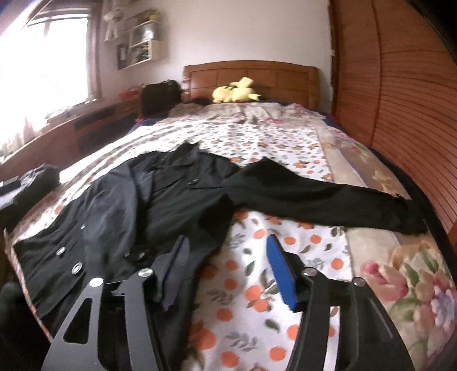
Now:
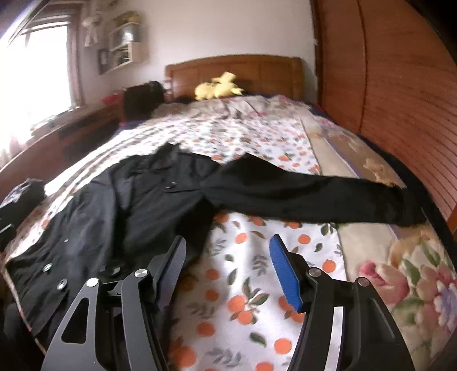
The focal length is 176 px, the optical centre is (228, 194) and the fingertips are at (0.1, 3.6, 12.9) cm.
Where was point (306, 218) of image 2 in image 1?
[319, 220]
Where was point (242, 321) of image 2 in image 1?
[258, 309]
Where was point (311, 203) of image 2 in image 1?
[324, 207]
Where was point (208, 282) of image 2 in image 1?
[228, 272]
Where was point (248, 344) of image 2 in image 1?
[263, 329]
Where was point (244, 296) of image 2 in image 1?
[261, 286]
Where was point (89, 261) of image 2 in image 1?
[110, 246]
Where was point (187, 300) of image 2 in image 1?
[208, 287]
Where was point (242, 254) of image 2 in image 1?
[259, 248]
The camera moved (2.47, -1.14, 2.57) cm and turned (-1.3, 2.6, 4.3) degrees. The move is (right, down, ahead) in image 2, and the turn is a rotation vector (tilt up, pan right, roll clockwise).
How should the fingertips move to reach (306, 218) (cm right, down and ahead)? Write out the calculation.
In image 1: (319, 220)
Lens distortion: too large to triangulate
Depth by eye ≈ 28.7 cm
Right of the camera ≈ 13.8 cm
Down from the camera ≈ 4.2 cm
From the fingertips = (right, down, depth) - fingertips = (13.8, 4.2, 28.7) - (0.1, 3.6, 12.9) = (13.7, 0.6, 15.8) cm
Would the fingertips close on that exact spot? no
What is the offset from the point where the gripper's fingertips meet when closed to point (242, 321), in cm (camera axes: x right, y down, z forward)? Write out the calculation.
In image 1: (258, 309)
Lens distortion: too large to triangulate
Depth by eye ≈ 17.0 cm
Right of the camera ≈ 1.7 cm
Down from the camera ≈ 15.3 cm
From the fingertips = (right, down, depth) - fingertips = (1.7, 15.3, 17.0) - (0.1, 3.6, 12.9) = (1.6, 11.7, 4.1) cm
Would the fingertips close on that exact spot? no
